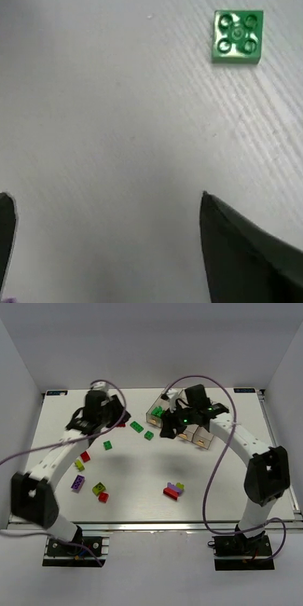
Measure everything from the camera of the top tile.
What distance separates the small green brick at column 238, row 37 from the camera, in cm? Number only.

27.6

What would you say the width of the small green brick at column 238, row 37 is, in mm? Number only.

30

